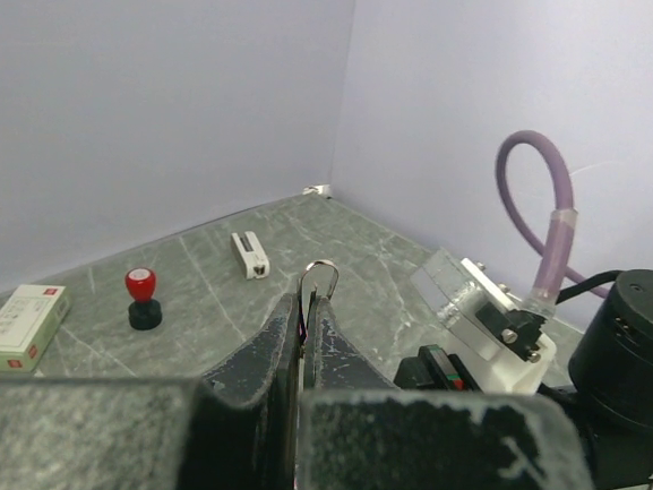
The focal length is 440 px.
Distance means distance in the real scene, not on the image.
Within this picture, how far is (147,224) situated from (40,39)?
0.996 feet

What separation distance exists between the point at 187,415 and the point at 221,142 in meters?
0.77

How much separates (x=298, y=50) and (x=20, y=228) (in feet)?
1.69

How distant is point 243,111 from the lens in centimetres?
75.8

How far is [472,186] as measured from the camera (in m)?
0.77

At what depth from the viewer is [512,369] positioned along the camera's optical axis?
185mm

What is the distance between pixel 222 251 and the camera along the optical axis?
0.73m

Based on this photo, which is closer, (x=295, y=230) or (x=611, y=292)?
(x=611, y=292)

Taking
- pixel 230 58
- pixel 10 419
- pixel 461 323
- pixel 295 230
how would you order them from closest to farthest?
pixel 10 419
pixel 461 323
pixel 230 58
pixel 295 230

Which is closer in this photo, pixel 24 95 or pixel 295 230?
pixel 24 95

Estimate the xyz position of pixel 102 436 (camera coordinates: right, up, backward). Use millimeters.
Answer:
(-18, -15, -34)

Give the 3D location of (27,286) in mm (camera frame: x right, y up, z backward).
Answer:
(-372, -52, -545)

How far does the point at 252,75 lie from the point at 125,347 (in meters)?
0.47

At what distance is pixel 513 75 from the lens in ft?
2.19

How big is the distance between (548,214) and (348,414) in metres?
0.75

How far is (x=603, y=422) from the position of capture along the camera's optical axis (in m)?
0.21

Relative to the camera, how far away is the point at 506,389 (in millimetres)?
186

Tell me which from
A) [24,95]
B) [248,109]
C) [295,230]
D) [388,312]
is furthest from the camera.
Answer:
[295,230]

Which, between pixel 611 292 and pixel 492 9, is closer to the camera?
pixel 611 292

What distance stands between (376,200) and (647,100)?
488 mm

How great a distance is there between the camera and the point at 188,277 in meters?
0.66

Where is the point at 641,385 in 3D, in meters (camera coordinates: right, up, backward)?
(0.138, -0.062, -0.191)

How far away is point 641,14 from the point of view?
1.793 ft
